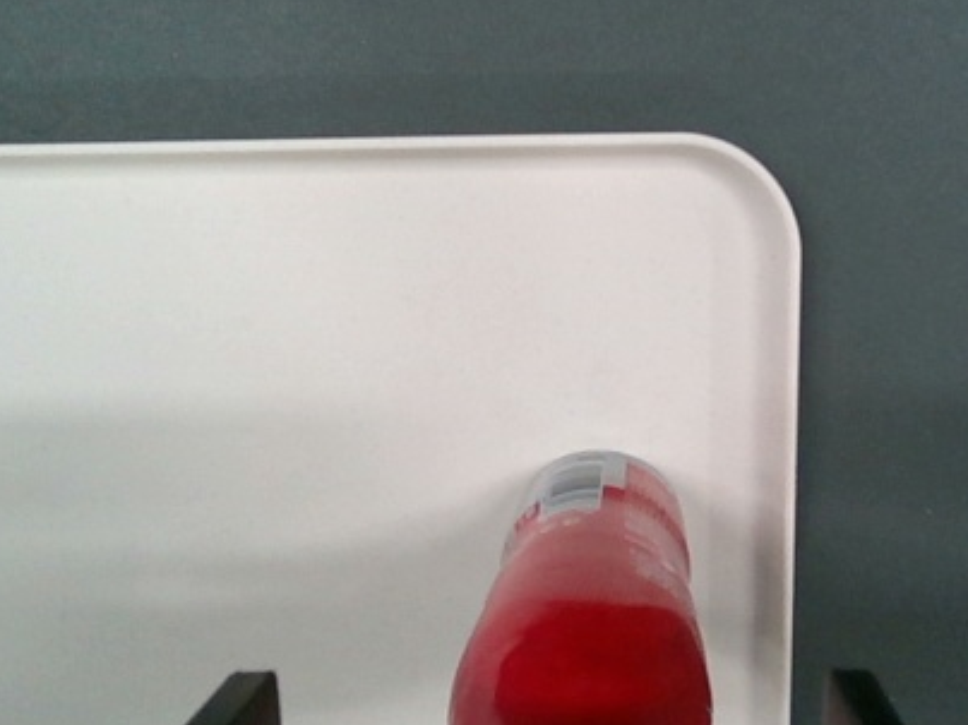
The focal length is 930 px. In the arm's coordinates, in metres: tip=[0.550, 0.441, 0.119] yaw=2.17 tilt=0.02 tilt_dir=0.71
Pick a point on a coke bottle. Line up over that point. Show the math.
Coke bottle: at (584, 656)
Going straight down, the gripper lands at: (544, 688)
Error right in the image ≈ 0.006 m
Error up in the image ≈ 0.008 m
Image right, in the arm's axes = (cos(yaw), sin(yaw)) = (cos(2.17), sin(2.17)) = (-0.564, 0.826)
Image up, in the arm's axes = (-sin(yaw), cos(yaw)) = (-0.826, -0.564)
Move = error right * image right + error up * image up = 0.006 * (-0.564, 0.826) + 0.008 * (-0.826, -0.564) = (-0.010, 0.000) m
Goal = tip + move = (0.550, 0.441) + (-0.010, 0.000) = (0.540, 0.441) m
Distance to move = sqrt((-0.010)^2 + 0.000^2) = 0.010 m
Lined up to begin with (within 0.02 m)? 0.010 < 0.02, so yes
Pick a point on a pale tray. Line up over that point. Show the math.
Pale tray: at (183, 344)
Going straight down, the gripper lands at: (544, 688)
Error right in the image ≈ -0.117 m
Error up in the image ≈ 0.045 m
Image right, in the arm's axes = (cos(yaw), sin(yaw)) = (cos(2.17), sin(2.17)) = (-0.564, 0.826)
Image up, in the arm's axes = (-sin(yaw), cos(yaw)) = (-0.826, -0.564)
Move = error right * image right + error up * image up = -0.117 * (-0.564, 0.826) + 0.045 * (-0.826, -0.564) = (0.029, -0.122) m
Goal = tip + move = (0.550, 0.441) + (0.029, -0.122) = (0.579, 0.319) m
Distance to move = sqrt(0.029^2 + (-0.122)^2) = 0.125 m
Lined up to begin with (within 0.02 m)? 0.125 >= 0.02, so no
